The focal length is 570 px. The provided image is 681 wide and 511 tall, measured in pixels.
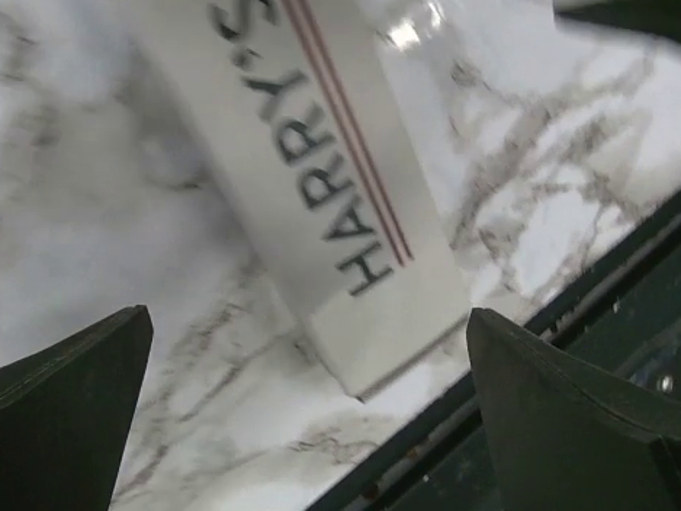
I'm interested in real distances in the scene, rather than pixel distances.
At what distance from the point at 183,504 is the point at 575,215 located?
21.4cm

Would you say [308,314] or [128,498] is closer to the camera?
[308,314]

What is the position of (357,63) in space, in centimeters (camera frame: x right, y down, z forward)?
(0.5, -5.5, 16.1)

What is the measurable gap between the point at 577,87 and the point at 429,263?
0.118 meters

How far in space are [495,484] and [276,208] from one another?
220 mm

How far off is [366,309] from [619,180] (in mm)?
165

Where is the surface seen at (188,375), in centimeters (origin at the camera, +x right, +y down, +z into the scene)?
(-5.5, 4.3, 20.3)

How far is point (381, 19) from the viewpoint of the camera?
19.7 centimetres

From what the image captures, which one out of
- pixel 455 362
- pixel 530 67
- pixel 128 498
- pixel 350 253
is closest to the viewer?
pixel 350 253

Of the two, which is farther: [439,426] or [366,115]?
[439,426]

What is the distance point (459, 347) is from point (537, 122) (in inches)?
4.14

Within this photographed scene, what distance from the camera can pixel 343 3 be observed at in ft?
0.504

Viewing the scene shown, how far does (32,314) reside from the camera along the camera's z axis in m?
0.173

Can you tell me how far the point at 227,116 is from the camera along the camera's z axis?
14.9 centimetres

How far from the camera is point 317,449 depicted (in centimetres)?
24.1

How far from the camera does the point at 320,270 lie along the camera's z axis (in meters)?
0.176

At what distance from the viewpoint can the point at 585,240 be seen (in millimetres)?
280

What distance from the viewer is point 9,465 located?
0.085 metres

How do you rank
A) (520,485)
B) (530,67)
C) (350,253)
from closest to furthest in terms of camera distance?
1. (520,485)
2. (350,253)
3. (530,67)

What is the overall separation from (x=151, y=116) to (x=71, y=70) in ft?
0.082

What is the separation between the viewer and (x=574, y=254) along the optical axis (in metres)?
0.279

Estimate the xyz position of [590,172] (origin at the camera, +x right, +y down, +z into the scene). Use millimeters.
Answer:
(117, -39, 267)

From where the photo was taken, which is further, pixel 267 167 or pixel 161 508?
pixel 161 508
